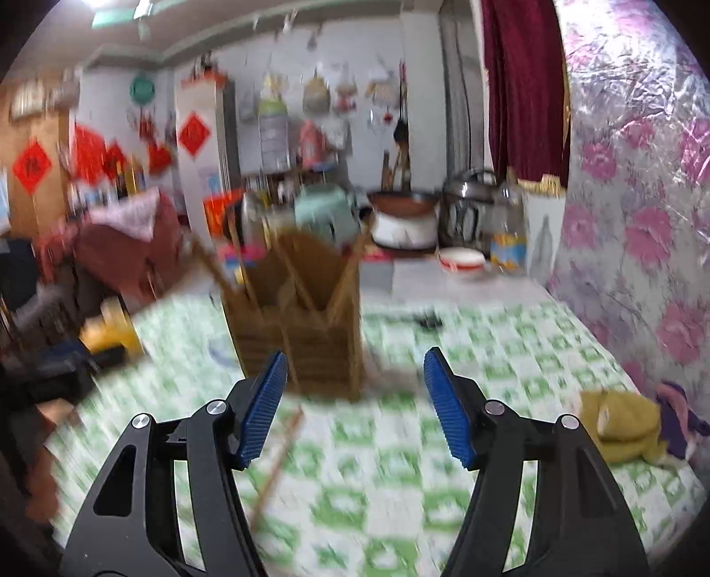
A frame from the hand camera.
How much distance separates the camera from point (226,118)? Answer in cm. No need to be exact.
Approximately 199 centimeters.
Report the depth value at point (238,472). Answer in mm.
I'd estimate 204 millimeters.
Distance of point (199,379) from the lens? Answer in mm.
I'd say 332 millimeters.
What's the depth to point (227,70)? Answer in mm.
About 1879 millimeters.
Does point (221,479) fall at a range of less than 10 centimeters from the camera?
yes
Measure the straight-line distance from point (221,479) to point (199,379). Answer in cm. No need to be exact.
About 36 centimeters, straight-line.
